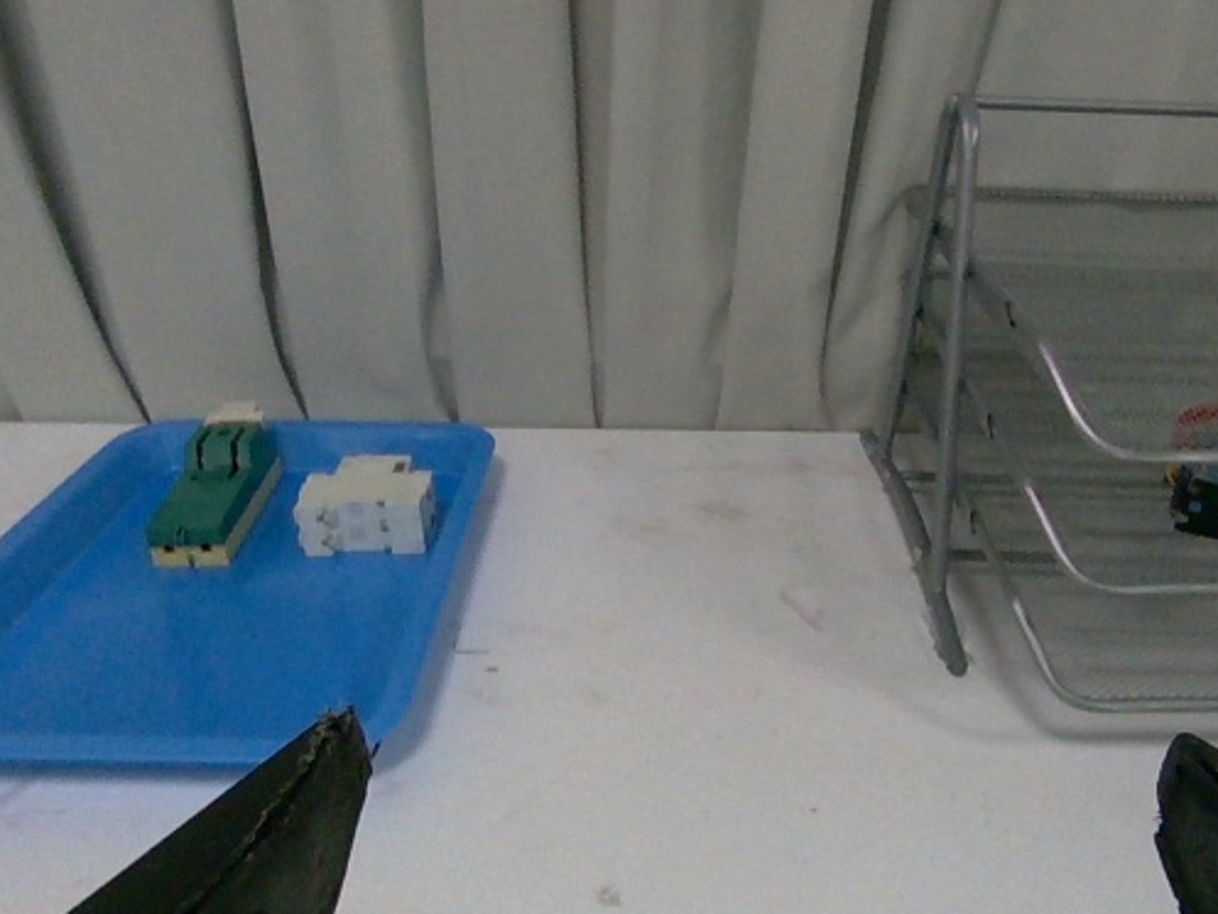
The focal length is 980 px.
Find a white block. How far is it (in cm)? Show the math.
Location: (363, 510)
Opposite edges: (295, 504), (434, 504)
Size in the image = 434 − 295 = 139 px
True size ≈ 8.0 cm
Distance from the camera = focal length × true size / size in the image = 980 × 8.0 / 139 = 56.4 cm
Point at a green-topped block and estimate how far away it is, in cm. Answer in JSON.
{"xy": [216, 493], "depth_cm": 58.9}
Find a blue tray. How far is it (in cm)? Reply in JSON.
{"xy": [99, 653], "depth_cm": 51.6}
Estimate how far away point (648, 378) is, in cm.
70.8
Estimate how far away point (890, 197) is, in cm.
62.5
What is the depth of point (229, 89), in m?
0.593
